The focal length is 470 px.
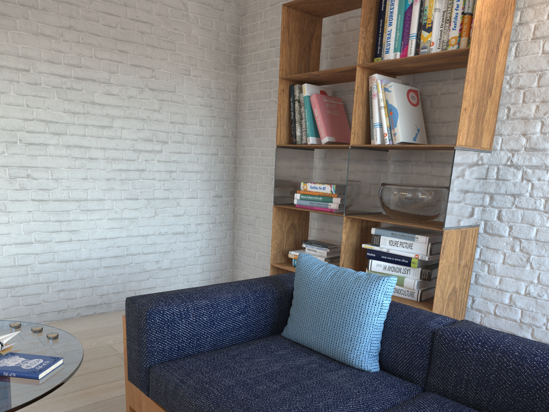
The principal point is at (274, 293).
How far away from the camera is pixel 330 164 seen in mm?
3373

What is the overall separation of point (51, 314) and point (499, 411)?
3.05 metres

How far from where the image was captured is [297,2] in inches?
113

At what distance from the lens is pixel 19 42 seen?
9.63 feet

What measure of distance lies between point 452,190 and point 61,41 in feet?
8.77

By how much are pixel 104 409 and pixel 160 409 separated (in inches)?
22.7

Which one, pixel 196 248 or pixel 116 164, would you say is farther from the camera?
pixel 196 248

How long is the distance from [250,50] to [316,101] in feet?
4.18

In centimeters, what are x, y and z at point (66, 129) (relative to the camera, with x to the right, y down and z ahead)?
(-143, -113, 323)

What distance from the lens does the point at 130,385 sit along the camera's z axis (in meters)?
2.09

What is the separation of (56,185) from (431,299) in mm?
2615

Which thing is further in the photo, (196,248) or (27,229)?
(196,248)

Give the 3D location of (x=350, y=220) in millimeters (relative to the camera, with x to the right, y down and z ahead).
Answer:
(460, -443, 2837)

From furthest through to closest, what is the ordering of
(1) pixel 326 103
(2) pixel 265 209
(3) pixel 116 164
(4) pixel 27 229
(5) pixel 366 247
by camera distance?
(2) pixel 265 209, (3) pixel 116 164, (4) pixel 27 229, (1) pixel 326 103, (5) pixel 366 247

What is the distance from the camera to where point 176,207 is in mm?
3909

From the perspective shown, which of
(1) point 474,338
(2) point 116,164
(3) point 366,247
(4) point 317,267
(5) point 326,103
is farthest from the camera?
(2) point 116,164

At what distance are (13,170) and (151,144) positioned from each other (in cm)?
101

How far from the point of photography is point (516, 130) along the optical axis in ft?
7.85

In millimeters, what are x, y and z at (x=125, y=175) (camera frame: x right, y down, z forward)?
(-1136, -901, 3569)

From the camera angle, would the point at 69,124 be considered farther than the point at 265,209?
No

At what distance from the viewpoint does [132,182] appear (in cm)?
361

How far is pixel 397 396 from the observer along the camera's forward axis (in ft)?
5.78

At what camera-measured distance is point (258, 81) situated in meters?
3.84
